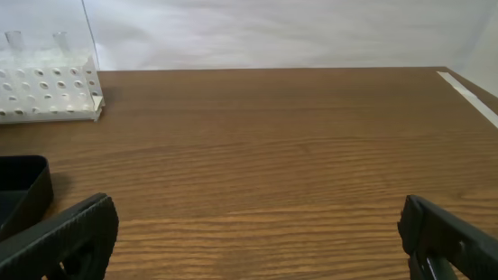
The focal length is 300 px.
1. Measure how far the black tray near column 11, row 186 is from the gripper's fingertips.
Around 0.345 m, I'd say.
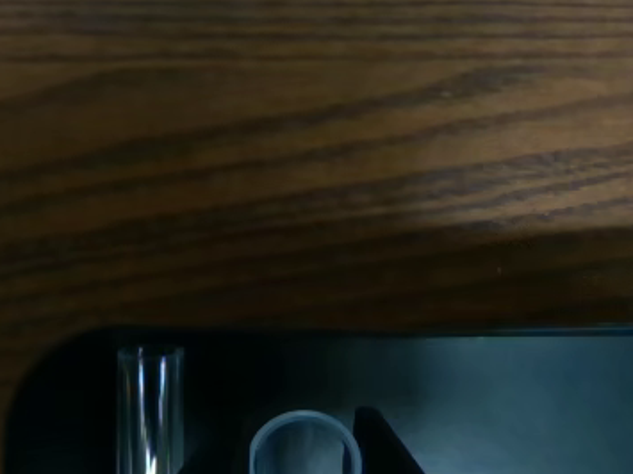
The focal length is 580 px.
2. Measure how far the black tray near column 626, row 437 is from the gripper's fingertips.
Around 0.111 m, I'd say.
